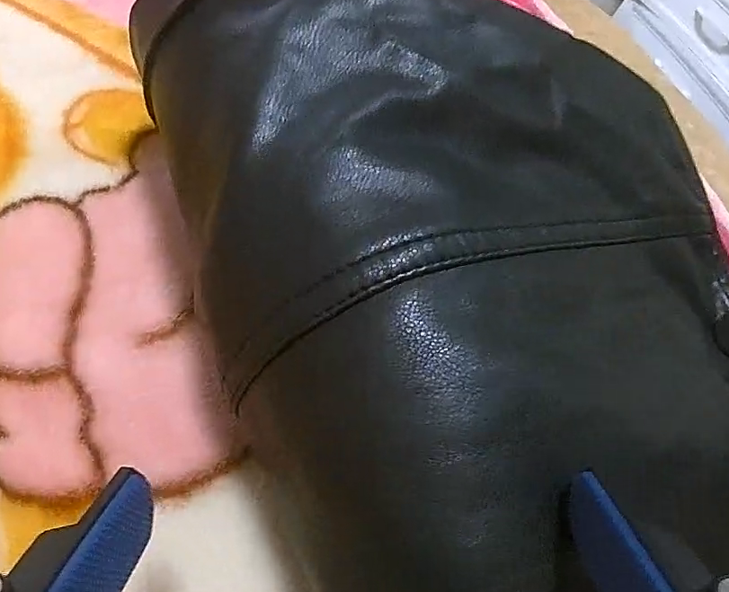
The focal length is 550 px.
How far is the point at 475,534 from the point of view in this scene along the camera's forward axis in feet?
0.34

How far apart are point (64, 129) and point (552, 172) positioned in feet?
0.72

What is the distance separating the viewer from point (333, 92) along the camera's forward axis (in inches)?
5.56

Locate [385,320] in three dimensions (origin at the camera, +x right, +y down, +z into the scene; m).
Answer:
(0.004, 0.005, 0.119)

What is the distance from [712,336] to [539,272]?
0.287ft

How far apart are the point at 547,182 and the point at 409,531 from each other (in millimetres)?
103

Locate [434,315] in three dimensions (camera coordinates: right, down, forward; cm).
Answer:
(1.5, 0.4, 12.0)

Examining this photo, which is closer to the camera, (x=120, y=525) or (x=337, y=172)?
(x=120, y=525)

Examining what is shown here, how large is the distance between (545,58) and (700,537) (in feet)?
0.52

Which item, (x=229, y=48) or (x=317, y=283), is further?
(x=229, y=48)

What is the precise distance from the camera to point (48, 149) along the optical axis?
0.738 feet

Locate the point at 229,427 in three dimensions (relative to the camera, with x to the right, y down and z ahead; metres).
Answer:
(-0.047, 0.046, 0.186)

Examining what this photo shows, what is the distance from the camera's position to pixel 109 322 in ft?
0.63

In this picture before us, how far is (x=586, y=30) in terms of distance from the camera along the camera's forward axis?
55.8cm

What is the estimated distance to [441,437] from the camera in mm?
110

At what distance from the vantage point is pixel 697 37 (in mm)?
1062

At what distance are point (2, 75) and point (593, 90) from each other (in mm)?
291

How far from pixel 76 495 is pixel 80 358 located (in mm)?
50

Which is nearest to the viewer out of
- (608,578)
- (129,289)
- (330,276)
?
(608,578)

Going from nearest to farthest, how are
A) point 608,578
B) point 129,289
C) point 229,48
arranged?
point 608,578
point 229,48
point 129,289

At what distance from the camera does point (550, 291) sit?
5.37 inches

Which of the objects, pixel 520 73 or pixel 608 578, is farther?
pixel 520 73

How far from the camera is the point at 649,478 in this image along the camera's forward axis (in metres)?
0.12
